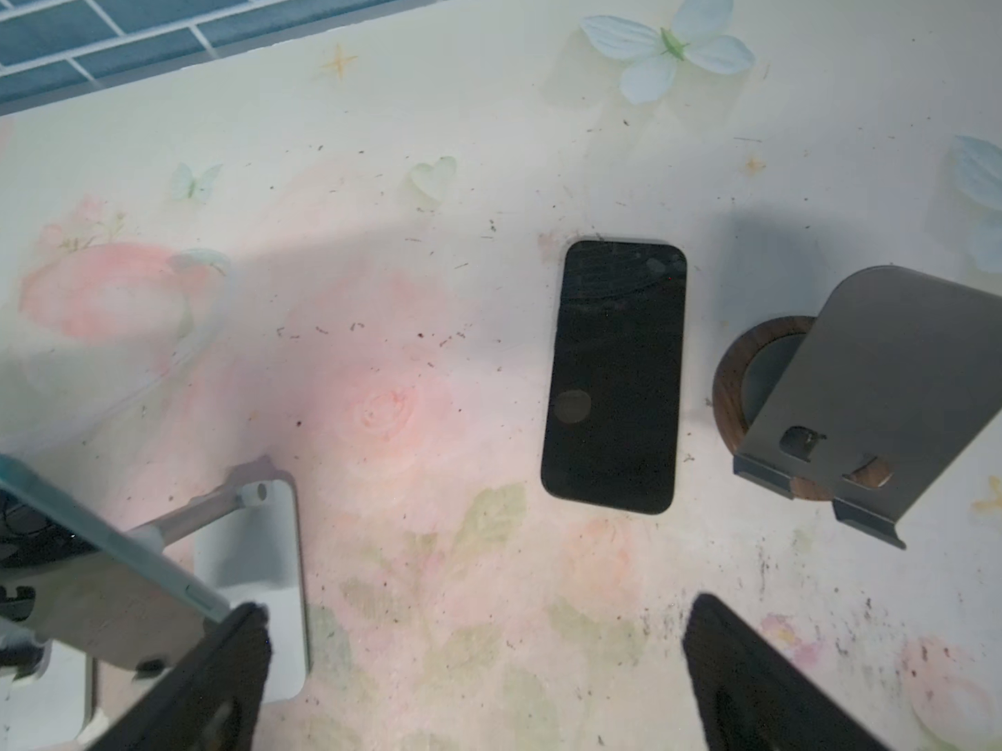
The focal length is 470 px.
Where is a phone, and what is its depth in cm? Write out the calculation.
Location: (612, 376)
Opposite edges: (605, 506), (627, 241)
Apparent span = sqrt((627 - 605)^2 + (506 - 241)^2) = 266 px
Real span: about 14.8 cm
Distance = focal length * real span / apparent span = 470 * 14.8 / 266 = 26.2 cm
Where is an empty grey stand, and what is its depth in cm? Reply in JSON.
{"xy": [900, 389], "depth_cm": 18.9}
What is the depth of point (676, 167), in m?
0.307
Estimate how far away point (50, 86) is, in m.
0.452
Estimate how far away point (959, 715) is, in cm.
21.5
